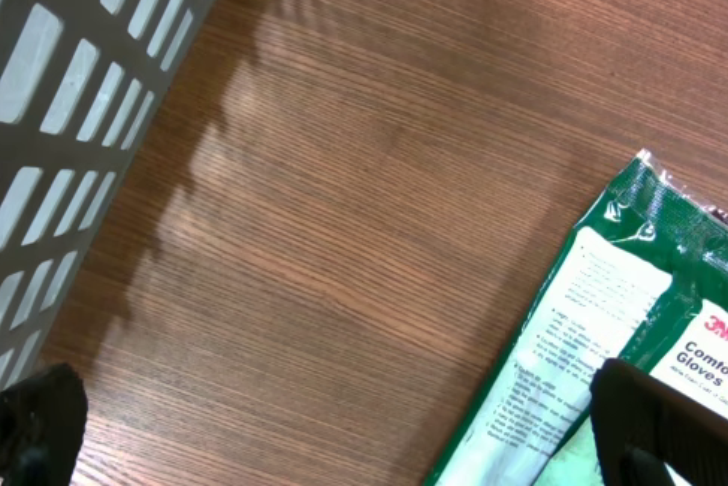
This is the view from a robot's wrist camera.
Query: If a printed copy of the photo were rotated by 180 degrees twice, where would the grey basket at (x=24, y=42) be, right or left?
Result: Left.
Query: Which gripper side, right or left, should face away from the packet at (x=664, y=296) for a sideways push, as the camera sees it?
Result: Left.
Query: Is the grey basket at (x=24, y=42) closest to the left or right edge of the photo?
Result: Left.
